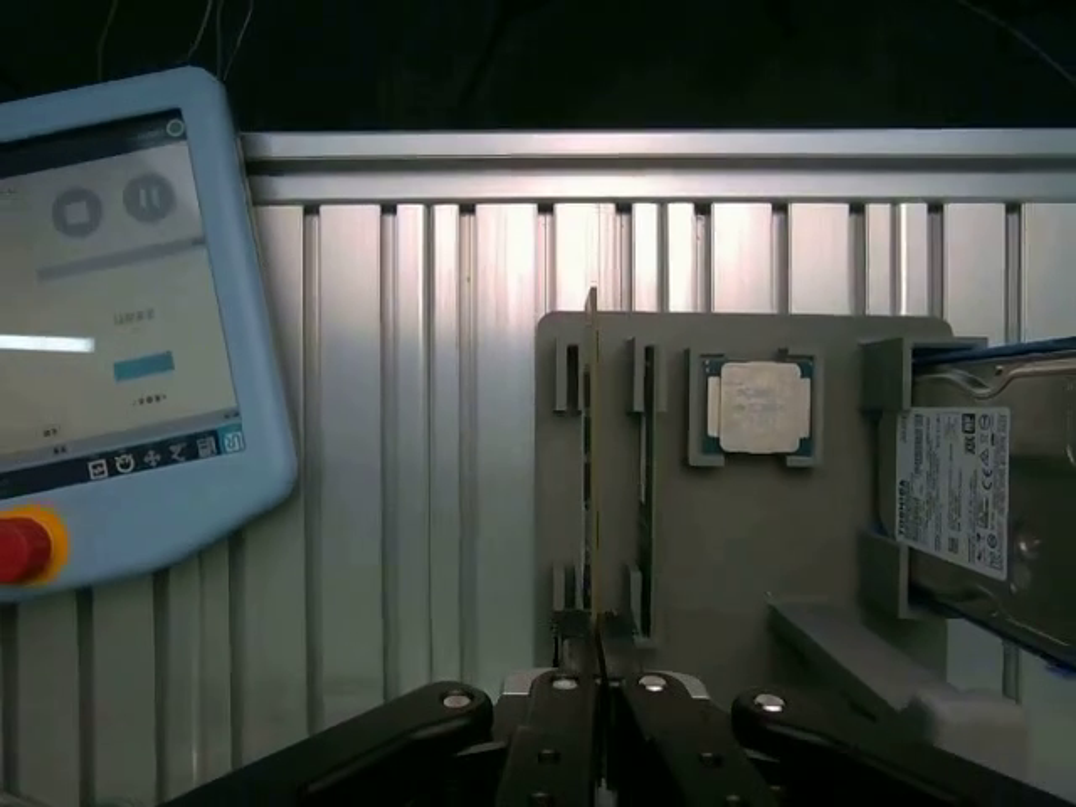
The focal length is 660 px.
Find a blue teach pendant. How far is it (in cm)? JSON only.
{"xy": [120, 337], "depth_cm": 30.5}
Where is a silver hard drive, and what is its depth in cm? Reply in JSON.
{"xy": [975, 503], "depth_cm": 24.6}
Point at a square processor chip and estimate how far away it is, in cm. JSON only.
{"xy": [760, 407], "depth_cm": 31.2}
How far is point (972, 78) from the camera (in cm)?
114.0
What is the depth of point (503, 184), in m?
0.335
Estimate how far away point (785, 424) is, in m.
0.313
